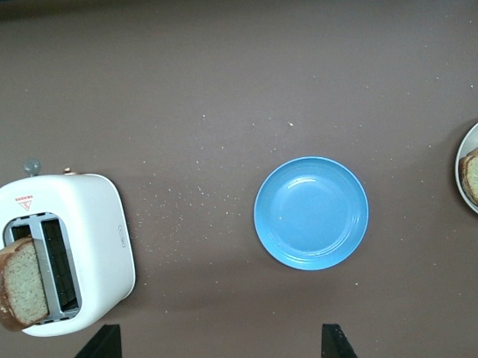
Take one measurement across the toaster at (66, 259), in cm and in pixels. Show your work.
Actual span ≈ 21.4 cm
Opposite edges: (45, 175), (83, 327)
Span in pixels = √((83 − 45)² + (327 − 175)²) = 157 px
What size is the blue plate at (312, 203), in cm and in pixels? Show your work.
Actual span ≈ 19.6 cm
Opposite edges: (254, 213), (367, 213)
Span in pixels = 367 − 254 = 113 px
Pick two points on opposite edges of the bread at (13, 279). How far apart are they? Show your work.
Actual span ≈ 10.2 cm
Opposite edges: (5, 247), (25, 327)
Span in pixels = √((25 − 5)² + (327 − 247)²) = 82 px
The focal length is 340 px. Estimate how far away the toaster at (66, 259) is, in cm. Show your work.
Distance from the camera = focal length × actual span / span in pixels = 340 × 21.4 / 157 = 46.3 cm
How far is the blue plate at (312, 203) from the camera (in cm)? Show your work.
Distance from the camera = focal length × actual span / span in pixels = 340 × 19.6 / 113 = 59.0 cm
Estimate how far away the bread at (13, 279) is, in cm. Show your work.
Distance from the camera = focal length × actual span / span in pixels = 340 × 10.2 / 82 = 42.3 cm
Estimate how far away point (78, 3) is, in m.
0.591
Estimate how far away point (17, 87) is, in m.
0.602
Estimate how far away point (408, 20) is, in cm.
58.6
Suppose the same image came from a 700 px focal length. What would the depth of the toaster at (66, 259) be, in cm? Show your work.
Distance from the camera = focal length × actual span / span in pixels = 700 × 21.4 / 157 = 95.4 cm
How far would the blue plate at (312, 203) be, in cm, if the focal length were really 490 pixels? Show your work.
Distance from the camera = focal length × actual span / span in pixels = 490 × 19.6 / 113 = 85.0 cm
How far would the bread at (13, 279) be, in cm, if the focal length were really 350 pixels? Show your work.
Distance from the camera = focal length × actual span / span in pixels = 350 × 10.2 / 82 = 43.5 cm
